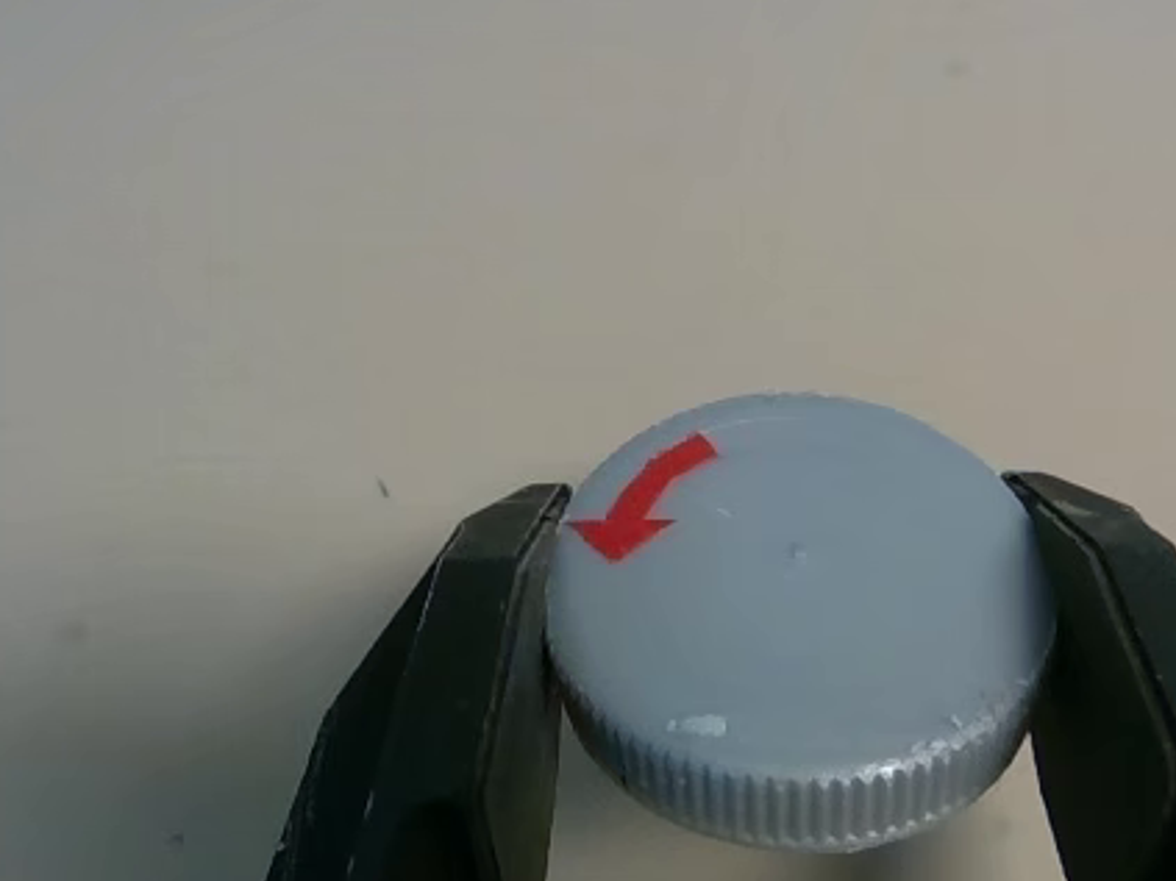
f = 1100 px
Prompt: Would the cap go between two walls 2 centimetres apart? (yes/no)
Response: No.

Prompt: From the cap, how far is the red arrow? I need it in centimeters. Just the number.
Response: 2.1

